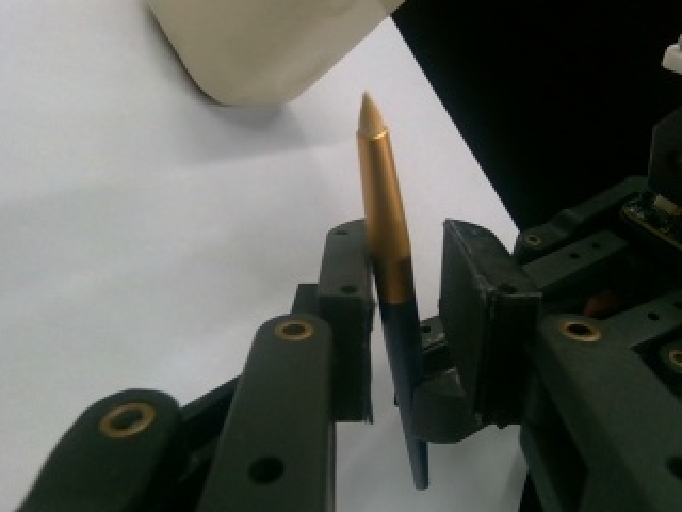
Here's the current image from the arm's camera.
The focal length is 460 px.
Checking: how far is the spot at <297, 350> from my camera right now?
[A] 0.07 metres [B] 0.10 metres
A
camera-to-spot at <427, 208> minus camera-to-spot at <28, 75>?
[A] 0.19 metres [B] 0.14 metres [C] 0.10 metres
A
Could you estimate how far the spot at <224, 280> is from the camera?
[A] 0.20 metres [B] 0.10 metres [C] 0.05 metres [D] 0.39 metres
A
Would you say the spot at <354, 353> lies more than 0.1 metres from where the camera is?
[A] Yes [B] No
B
